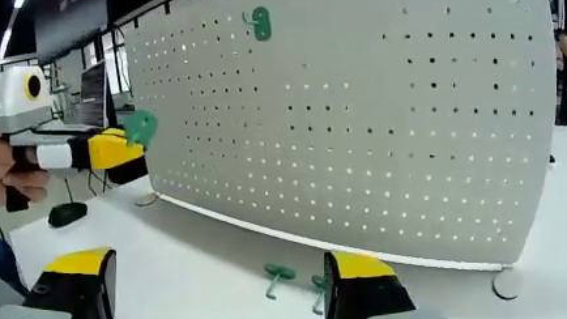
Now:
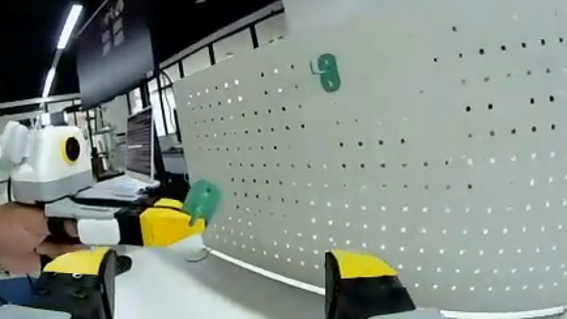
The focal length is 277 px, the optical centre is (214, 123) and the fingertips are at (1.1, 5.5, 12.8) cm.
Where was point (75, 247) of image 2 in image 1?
[35, 178]
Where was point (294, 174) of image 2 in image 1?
[231, 117]
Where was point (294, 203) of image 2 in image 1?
[232, 144]
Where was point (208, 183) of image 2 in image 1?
[146, 113]
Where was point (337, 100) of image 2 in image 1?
[269, 48]
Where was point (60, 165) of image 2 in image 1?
[24, 100]
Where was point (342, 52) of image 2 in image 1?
[276, 6]
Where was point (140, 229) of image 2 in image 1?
[88, 152]
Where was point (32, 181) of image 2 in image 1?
out of view
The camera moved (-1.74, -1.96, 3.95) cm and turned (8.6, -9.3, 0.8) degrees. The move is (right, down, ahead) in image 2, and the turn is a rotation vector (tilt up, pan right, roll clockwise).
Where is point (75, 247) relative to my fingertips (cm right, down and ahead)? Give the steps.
Match in image 1: (35, 178)
Lens distortion: too large to triangulate
Depth ≈ 21.3 cm
Right of the camera ≈ -12.9 cm
Down from the camera ≈ 11.4 cm
Offset = (right, down, depth) - fingertips = (-12.9, 11.4, 21.3) - (1.1, 5.5, 12.8) = (-14.0, 5.9, 8.5) cm
Is that point where the fingertips would close? no
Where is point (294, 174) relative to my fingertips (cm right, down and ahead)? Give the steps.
Match in image 1: (231, 117)
Lens distortion: too large to triangulate
Depth ≈ 36.2 cm
Right of the camera ≈ 10.8 cm
Down from the camera ≈ 6.9 cm
Offset = (right, down, depth) - fingertips = (10.8, 6.9, 36.2) - (1.1, 5.5, 12.8) = (9.7, 1.4, 23.4) cm
Is that point where the fingertips would close? no
